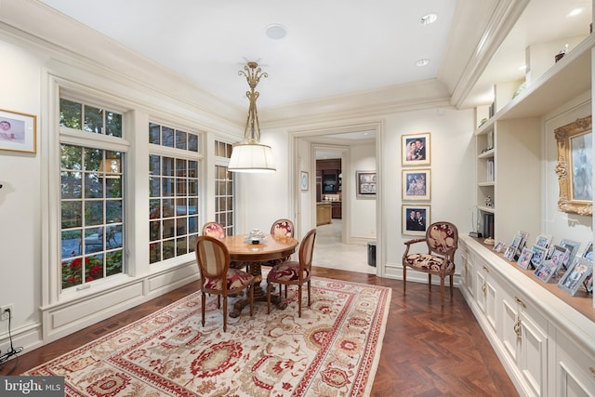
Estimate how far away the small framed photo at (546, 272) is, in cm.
181.2
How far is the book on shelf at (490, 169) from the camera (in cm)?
332.2
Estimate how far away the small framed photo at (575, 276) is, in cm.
157.2
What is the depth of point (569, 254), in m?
1.776
